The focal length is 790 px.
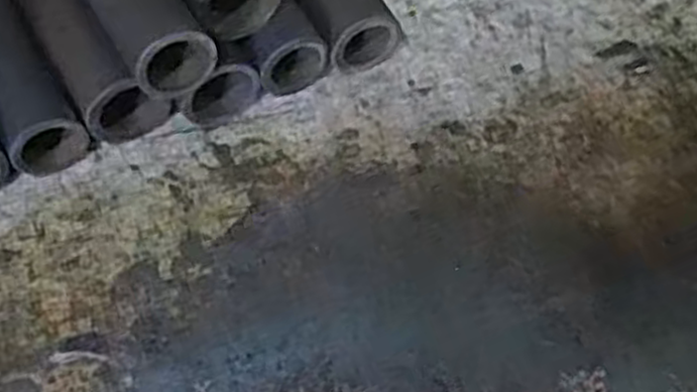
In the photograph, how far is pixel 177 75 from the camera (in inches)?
18.43

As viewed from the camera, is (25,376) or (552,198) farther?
(552,198)

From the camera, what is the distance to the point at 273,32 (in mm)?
504

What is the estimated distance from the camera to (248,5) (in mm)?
504

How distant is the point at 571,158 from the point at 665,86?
0.324 ft

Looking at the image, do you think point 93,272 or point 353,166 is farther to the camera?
point 353,166

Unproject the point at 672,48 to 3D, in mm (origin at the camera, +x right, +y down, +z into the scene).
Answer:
(233, -107, 577)

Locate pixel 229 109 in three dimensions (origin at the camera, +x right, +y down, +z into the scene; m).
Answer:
(-0.080, -0.058, 0.527)

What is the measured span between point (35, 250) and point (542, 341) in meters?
0.300

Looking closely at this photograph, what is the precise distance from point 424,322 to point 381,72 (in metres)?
0.187

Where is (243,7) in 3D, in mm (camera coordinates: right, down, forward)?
(-68, -122, 504)

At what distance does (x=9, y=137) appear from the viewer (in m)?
0.470

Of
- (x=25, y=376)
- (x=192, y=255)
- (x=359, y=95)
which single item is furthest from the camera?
(x=359, y=95)

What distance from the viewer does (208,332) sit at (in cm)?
44.8

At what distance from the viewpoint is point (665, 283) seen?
475 millimetres

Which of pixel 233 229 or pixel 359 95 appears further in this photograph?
pixel 359 95

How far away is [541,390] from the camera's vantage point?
439mm

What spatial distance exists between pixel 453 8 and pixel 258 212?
0.747ft

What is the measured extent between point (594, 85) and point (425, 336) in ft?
0.745

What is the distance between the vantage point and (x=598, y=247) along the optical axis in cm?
48.6

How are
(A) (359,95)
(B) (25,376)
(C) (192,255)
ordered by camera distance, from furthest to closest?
1. (A) (359,95)
2. (C) (192,255)
3. (B) (25,376)

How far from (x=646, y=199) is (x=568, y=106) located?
83 millimetres

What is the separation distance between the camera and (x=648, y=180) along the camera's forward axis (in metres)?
0.513
